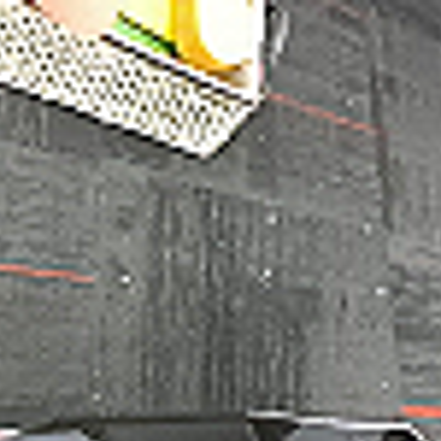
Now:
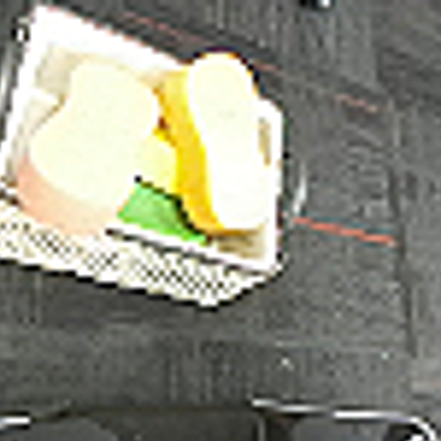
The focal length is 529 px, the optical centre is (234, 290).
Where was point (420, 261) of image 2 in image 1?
[398, 152]
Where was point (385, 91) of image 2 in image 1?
[367, 1]
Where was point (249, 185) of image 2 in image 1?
[235, 25]
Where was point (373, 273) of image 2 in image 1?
[354, 155]
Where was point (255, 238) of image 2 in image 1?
[239, 73]
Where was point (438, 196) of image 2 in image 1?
[418, 99]
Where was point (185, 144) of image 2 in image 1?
out of view
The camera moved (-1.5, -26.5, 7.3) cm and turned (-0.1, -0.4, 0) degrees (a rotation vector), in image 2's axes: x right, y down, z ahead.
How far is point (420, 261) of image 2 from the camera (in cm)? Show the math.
Match in image 1: (398, 152)
Lens distortion: small
Without the rotation = (398, 152) rotated by (0.1, 0.4, 0) degrees = (402, 151)
Parallax in y = 151 - 261 = -110 px
Pixels from centre = 151 - 290 = -139 px
Depth = (focal length * move down - pixels from centre * move ahead) / parallax = (529 * (-26.5) - (-139) * 7.3) / (-110) = (-14018.5 - (-1014.7)) / (-110) = -13003.8 / (-110) = 118.2 cm
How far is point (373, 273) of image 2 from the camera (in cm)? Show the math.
Match in image 1: (354, 155)
Lens distortion: small
Without the rotation = (354, 155) rotated by (0.1, 0.4, 0) degrees = (358, 154)
Parallax in y = 154 - 273 = -119 px
Pixels from centre = 154 - 290 = -136 px
Depth = (focal length * move down - pixels from centre * move ahead) / parallax = (529 * (-26.5) - (-136) * 7.3) / (-119) = (-14018.5 - (-992.8)) / (-119) = -13025.7 / (-119) = 109.5 cm
